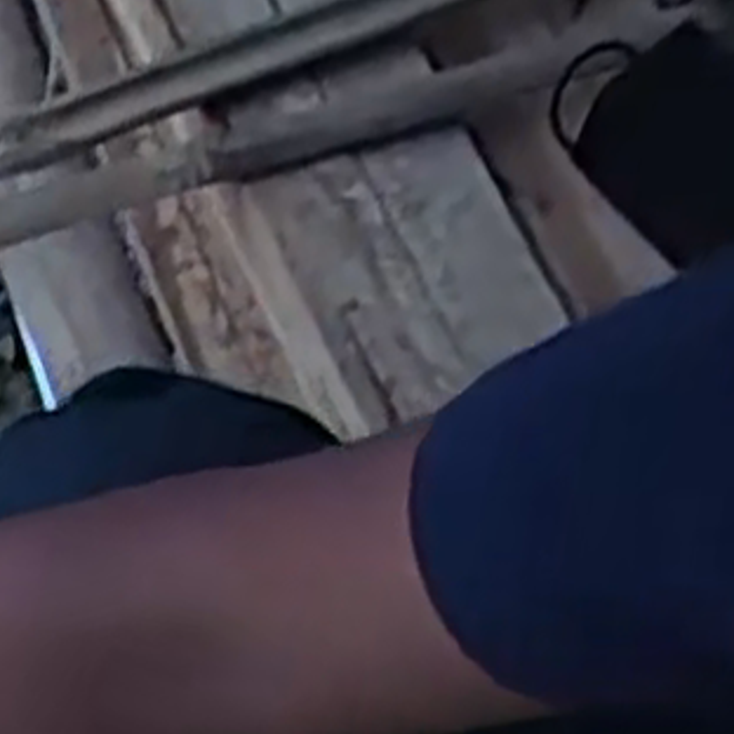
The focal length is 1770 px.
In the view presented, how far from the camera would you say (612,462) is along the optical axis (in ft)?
1.092

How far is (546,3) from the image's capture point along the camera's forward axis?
0.840 m

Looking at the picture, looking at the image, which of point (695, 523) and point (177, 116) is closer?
point (695, 523)

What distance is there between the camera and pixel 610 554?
33.5 centimetres

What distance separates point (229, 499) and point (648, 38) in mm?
475

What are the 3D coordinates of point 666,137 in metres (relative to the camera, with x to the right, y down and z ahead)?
(0.131, -0.100, 0.816)

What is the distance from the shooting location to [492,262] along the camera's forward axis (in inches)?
30.57

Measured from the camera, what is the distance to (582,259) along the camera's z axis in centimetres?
84.5

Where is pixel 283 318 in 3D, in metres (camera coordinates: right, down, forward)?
(-0.036, -0.021, 0.774)

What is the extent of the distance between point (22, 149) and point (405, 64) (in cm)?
17.6

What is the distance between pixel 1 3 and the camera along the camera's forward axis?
1.032 m

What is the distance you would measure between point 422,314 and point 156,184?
0.417 ft

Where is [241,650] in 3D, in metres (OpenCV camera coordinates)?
(-0.029, 0.065, 0.403)

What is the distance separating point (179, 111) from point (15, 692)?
1.345ft

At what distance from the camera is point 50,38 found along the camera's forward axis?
99.3 cm

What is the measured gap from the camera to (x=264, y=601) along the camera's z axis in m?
0.400

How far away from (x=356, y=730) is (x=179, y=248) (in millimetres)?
499

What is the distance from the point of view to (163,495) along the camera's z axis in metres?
0.433

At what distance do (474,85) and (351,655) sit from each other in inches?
17.64

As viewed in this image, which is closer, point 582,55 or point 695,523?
point 695,523
